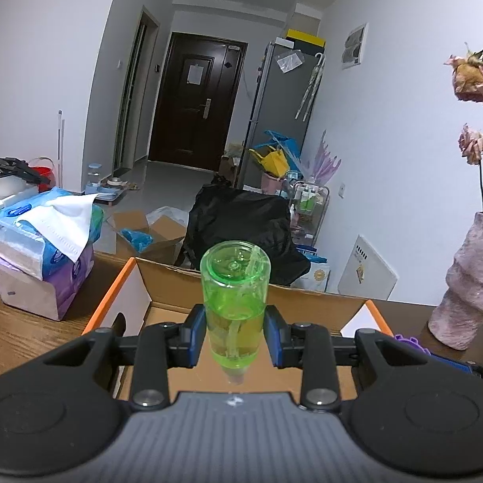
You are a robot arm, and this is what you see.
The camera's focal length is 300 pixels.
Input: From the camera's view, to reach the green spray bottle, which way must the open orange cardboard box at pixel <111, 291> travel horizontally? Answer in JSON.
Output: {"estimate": "right"}
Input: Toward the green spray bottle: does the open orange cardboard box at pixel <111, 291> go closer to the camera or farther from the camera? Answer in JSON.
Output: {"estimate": "closer"}
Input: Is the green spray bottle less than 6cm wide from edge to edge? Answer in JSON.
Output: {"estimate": true}
